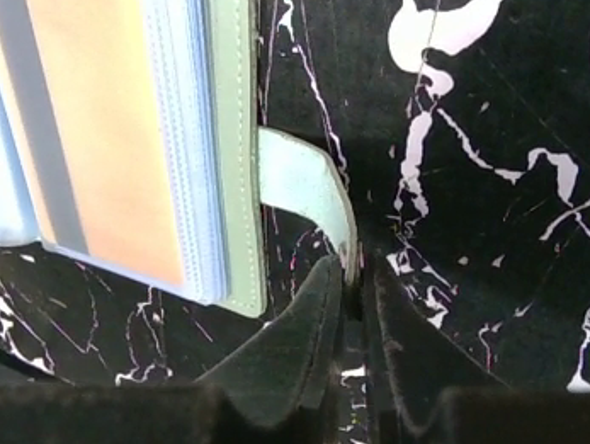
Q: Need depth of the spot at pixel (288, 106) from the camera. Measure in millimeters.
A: Relative to the camera, the spot at pixel (288, 106) sits at a depth of 156 mm.
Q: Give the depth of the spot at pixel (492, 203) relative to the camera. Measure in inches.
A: The spot at pixel (492, 203) has a depth from the camera of 5.6 in.
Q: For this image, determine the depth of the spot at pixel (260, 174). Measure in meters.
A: In camera coordinates, the spot at pixel (260, 174) has a depth of 0.168 m.
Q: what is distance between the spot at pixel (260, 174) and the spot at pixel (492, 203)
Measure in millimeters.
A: The 3D distance between the spot at pixel (260, 174) and the spot at pixel (492, 203) comes to 58 mm.
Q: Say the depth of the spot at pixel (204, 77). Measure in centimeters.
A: Seen from the camera, the spot at pixel (204, 77) lies at a depth of 15.4 cm.
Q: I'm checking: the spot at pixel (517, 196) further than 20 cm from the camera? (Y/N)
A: N.
